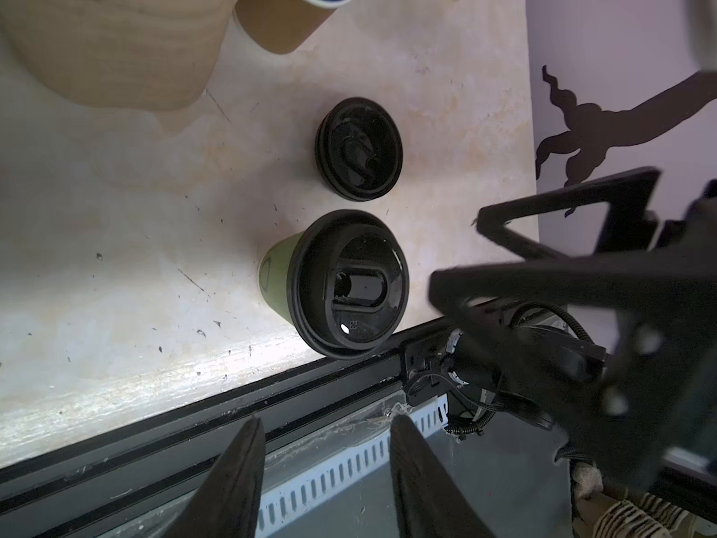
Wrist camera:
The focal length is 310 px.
- What distance lies between the black lid located at [358, 145] and the tips of the gripper? A rough figure will do.
- 272 mm
